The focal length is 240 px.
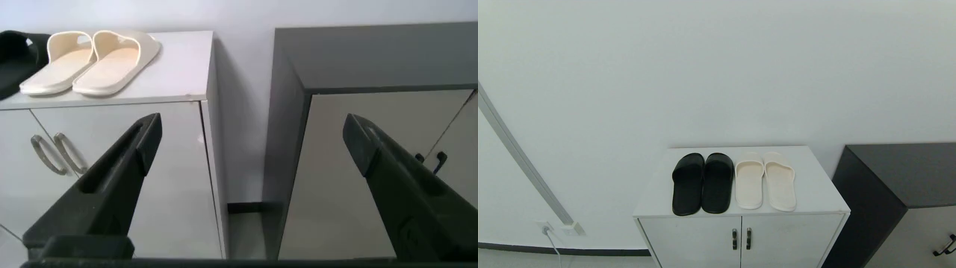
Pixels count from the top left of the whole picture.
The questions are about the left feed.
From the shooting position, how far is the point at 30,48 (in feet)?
1.596

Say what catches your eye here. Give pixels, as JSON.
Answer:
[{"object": "cream slippers", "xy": [90, 62]}]

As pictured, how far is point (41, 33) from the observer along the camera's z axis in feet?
1.704

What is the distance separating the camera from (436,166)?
0.494m
